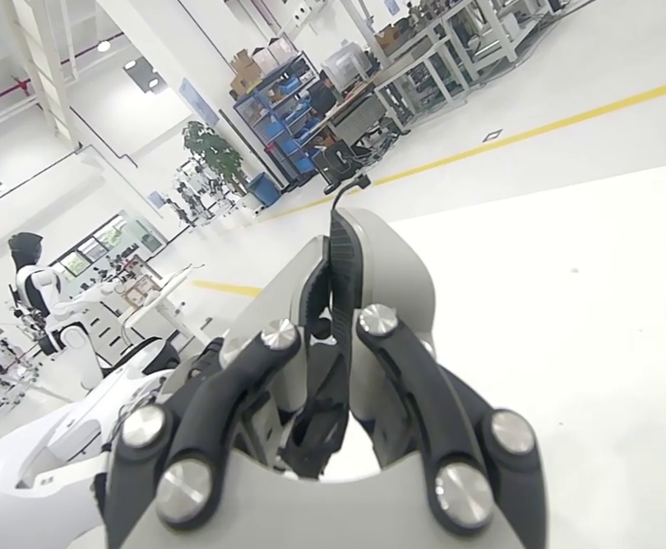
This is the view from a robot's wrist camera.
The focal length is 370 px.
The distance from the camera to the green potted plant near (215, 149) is 5117 mm.
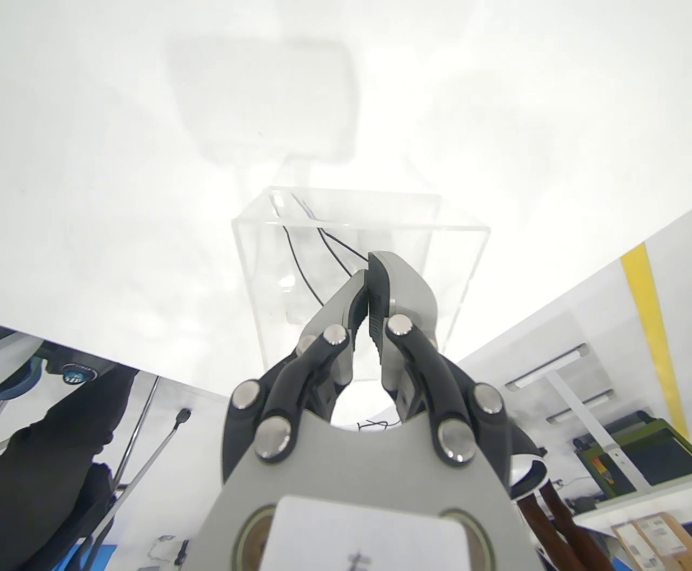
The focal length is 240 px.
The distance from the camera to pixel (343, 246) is 135 mm.
